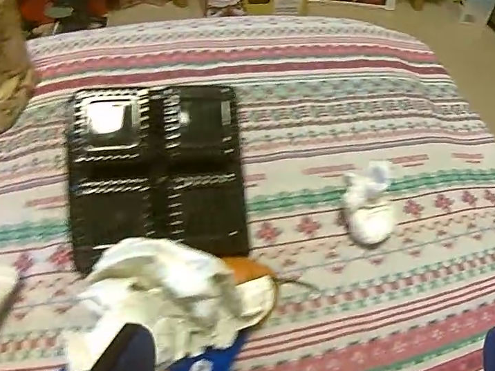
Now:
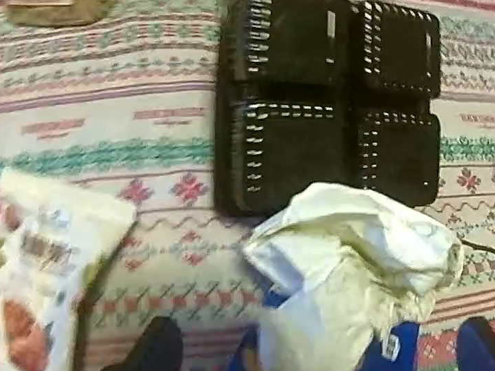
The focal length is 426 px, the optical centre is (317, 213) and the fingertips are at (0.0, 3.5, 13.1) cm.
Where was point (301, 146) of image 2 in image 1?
[122, 213]
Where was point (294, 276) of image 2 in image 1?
[104, 310]
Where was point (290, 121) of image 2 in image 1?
[111, 194]
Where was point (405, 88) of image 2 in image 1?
[202, 154]
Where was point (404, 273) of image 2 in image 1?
[186, 302]
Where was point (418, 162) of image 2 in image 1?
[215, 215]
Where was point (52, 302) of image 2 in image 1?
out of view
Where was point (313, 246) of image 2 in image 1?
[115, 286]
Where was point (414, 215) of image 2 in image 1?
[194, 255]
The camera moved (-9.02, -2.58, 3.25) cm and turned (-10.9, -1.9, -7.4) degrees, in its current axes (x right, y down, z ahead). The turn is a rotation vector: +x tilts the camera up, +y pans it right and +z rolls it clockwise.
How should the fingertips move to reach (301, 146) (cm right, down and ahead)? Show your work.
Match in image 1: (122, 213)
Lens distortion: too large to triangulate
Depth by eye ≈ 17.7 cm
Right of the camera = (x - centre x) × depth / focal length = (301 - 317) × 17.7 / 426 = -0.7 cm
Down from the camera = (y - centre y) × depth / focal length = (146 - 213) × 17.7 / 426 = -2.8 cm
From the fingertips = (right, down, depth) - fingertips = (-0.7, -2.8, 17.7) - (0.0, 3.5, 13.1) = (-0.7, -6.3, 4.6) cm
Between the fingers? no
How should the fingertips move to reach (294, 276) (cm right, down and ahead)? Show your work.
Match in image 1: (104, 310)
Lens distortion: too large to triangulate
Depth by eye ≈ 15.8 cm
Right of the camera = (x - centre x) × depth / focal length = (294 - 317) × 15.8 / 426 = -0.9 cm
Down from the camera = (y - centre y) × depth / focal length = (276 - 213) × 15.8 / 426 = 2.3 cm
From the fingertips = (right, down, depth) - fingertips = (-0.9, 2.3, 15.8) - (0.0, 3.5, 13.1) = (-0.9, -1.2, 2.7) cm
Between the fingers? no
